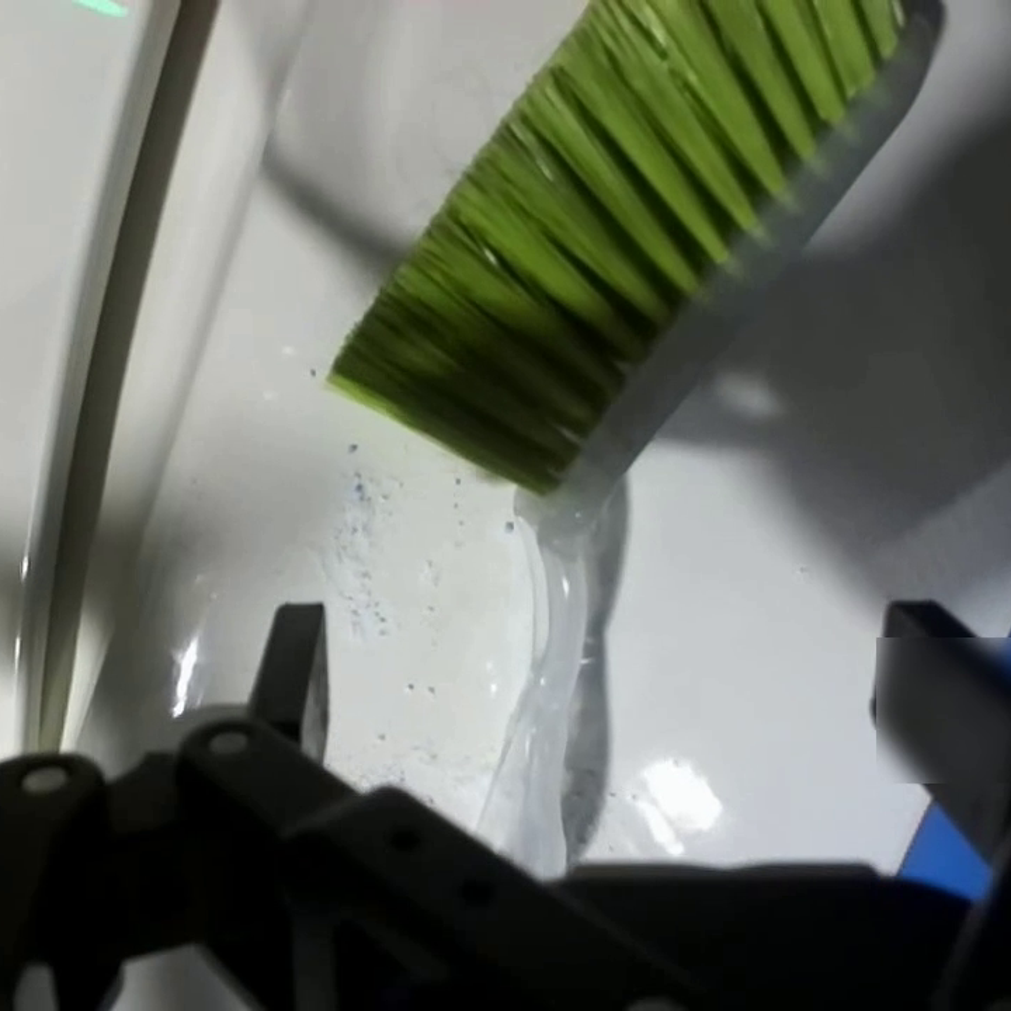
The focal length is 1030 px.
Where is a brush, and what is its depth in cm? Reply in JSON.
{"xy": [662, 163], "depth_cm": 18.9}
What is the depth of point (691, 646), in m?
0.254
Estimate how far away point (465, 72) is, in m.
0.214
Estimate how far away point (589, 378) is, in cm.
20.0
